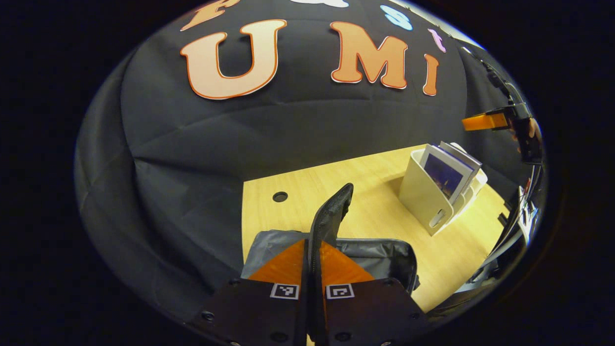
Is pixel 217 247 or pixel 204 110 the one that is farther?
pixel 217 247

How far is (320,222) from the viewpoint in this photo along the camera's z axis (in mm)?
140

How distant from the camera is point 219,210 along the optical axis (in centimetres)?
64.4

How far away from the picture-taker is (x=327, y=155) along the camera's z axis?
70.2 cm

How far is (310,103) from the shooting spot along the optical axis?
1.675 feet

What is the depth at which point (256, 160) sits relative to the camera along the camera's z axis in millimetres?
612

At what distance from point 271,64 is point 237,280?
1.802 feet

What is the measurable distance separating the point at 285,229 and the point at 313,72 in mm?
579

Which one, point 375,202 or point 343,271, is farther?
point 375,202

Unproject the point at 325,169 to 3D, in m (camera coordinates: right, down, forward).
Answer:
(0.079, -0.019, 0.698)

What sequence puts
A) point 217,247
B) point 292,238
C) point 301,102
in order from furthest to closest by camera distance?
point 217,247
point 301,102
point 292,238

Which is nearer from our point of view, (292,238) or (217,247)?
(292,238)

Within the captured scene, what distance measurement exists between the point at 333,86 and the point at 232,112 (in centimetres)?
36.4

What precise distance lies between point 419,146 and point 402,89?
0.52 meters

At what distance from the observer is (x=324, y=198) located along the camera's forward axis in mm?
548

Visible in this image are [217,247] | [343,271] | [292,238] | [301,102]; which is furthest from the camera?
[217,247]

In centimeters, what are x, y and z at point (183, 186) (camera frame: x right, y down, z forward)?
(-54.2, 6.1, 53.0)

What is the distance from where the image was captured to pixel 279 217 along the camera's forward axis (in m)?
0.48

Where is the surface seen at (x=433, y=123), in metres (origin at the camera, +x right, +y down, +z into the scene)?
(0.839, -0.379, 0.753)

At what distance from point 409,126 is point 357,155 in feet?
1.23

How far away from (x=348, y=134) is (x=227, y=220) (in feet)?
2.40

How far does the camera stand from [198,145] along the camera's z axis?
18.87 inches

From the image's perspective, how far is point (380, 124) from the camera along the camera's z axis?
66.4 centimetres
